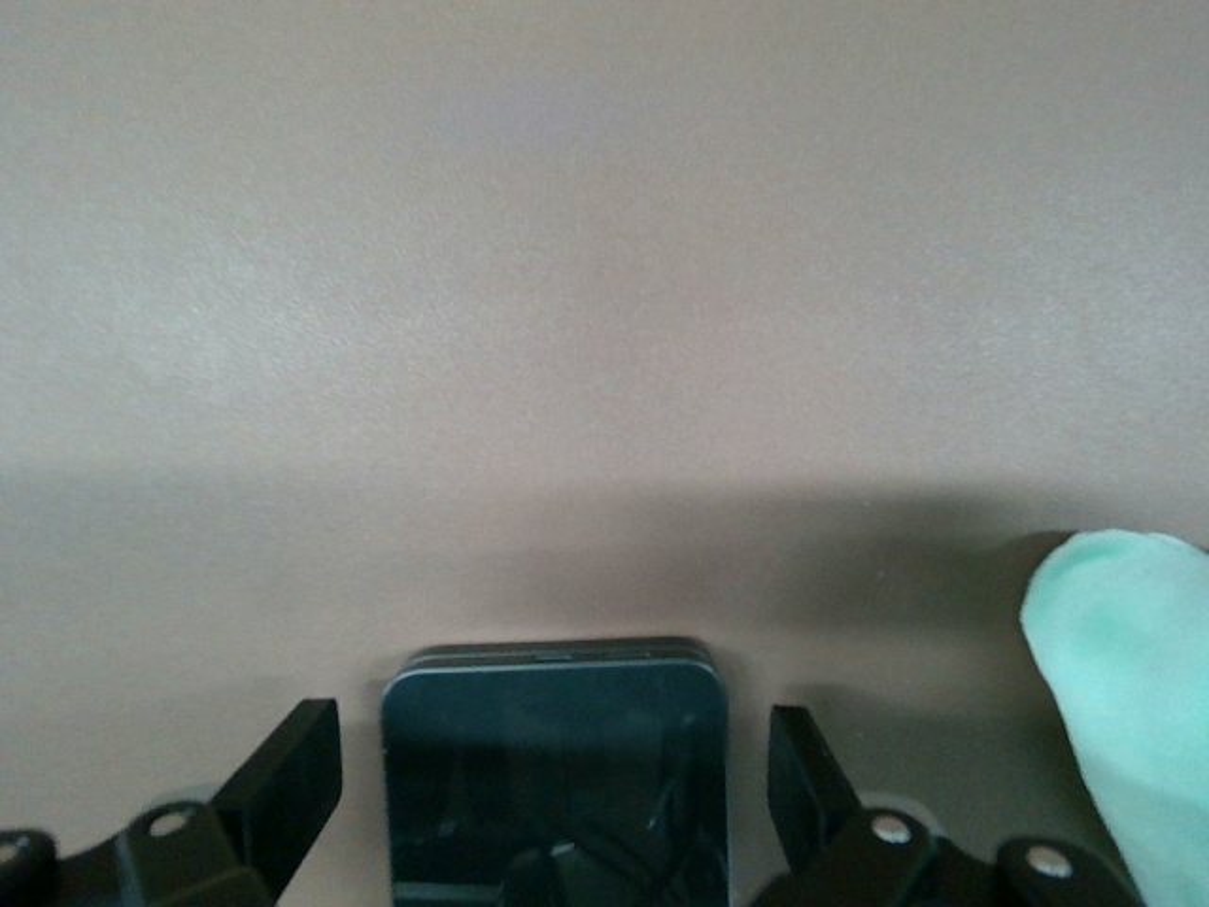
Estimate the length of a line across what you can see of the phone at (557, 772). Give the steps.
True size ≈ 7.3 cm
Edges: (386, 775), (724, 771)
Apparent size = √((724 - 386)² + (775 - 771)²) = 338 px
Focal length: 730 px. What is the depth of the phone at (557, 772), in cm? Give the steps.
Depth = focal length · true size / apparent size = 730 · 7.3 / 338 = 15.8 cm
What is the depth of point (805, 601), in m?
0.16
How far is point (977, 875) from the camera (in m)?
0.10
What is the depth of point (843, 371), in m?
0.16
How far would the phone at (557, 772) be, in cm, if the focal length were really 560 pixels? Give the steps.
Depth = focal length · true size / apparent size = 560 · 7.3 / 338 = 12.1 cm
